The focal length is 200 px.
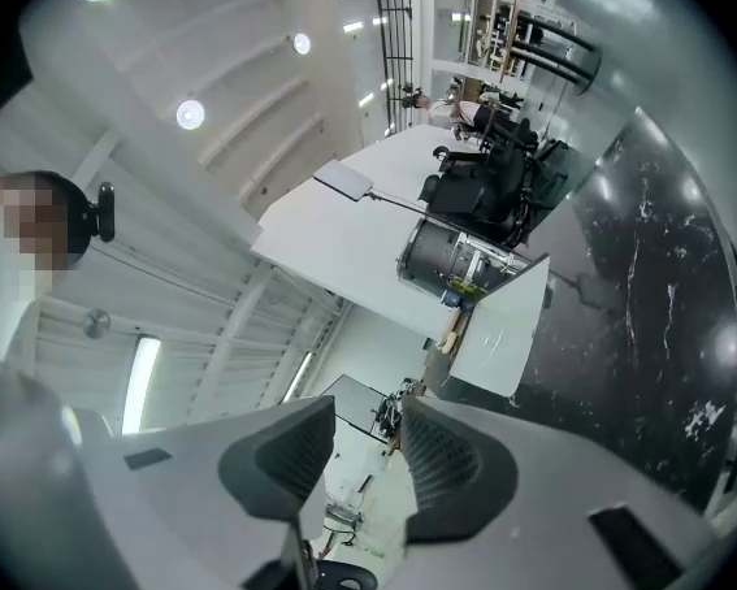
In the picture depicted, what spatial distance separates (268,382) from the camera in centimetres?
354.1

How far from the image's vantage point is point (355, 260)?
162.2 cm

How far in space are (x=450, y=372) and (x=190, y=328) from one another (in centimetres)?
242.9

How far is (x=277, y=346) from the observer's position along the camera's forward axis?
3203 mm

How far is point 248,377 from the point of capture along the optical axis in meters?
2.882

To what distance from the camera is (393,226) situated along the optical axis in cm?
203.3

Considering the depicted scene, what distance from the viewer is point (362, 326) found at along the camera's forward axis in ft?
16.967

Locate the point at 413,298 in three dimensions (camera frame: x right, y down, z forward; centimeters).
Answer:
(34.0, 2.3, 144.7)

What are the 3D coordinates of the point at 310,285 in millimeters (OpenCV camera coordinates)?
(-954, -163, 3126)

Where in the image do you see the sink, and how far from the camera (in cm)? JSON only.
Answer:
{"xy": [501, 324], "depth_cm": 46.7}

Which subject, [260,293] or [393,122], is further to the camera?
[393,122]

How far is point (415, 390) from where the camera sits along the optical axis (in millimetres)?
1595

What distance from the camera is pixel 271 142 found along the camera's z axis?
181.33 inches

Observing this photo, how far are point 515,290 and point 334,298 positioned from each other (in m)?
3.999

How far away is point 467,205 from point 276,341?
3.485 meters

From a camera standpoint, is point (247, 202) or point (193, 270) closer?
point (193, 270)

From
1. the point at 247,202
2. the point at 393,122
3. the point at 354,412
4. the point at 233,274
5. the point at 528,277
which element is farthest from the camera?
the point at 393,122

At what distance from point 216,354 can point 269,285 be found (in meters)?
1.169
